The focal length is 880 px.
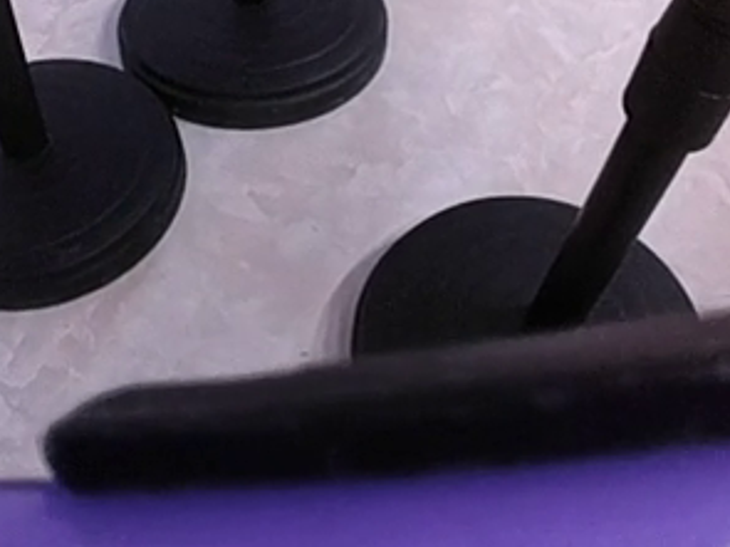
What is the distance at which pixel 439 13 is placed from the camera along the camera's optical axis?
0.373 m

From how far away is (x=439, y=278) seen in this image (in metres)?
0.270

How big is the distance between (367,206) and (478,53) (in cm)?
9.9

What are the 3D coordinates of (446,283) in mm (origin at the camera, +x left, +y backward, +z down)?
(-25, -269, 3)

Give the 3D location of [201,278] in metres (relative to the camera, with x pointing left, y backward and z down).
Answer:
(0.054, -0.286, 0.002)

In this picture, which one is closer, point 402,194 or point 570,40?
point 402,194

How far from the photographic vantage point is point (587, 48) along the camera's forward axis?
36.6 centimetres

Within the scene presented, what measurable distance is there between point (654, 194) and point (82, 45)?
255 millimetres

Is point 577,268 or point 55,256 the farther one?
point 55,256

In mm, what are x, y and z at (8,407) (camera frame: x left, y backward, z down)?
(110, -254, 42)

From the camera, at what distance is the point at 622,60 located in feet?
1.192

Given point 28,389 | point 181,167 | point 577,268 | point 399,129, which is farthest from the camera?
point 399,129

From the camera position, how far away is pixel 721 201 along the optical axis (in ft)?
1.048

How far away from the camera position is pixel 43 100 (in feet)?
1.003

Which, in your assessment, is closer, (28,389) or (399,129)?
(28,389)

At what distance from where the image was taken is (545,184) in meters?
0.319

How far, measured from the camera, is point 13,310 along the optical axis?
273 millimetres

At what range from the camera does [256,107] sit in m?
0.319

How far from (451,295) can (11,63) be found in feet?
0.509

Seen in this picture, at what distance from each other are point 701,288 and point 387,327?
0.118 m

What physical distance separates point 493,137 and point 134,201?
137 millimetres

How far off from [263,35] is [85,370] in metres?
0.148

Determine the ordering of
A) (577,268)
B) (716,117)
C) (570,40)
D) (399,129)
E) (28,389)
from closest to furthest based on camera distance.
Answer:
(716,117) < (577,268) < (28,389) < (399,129) < (570,40)
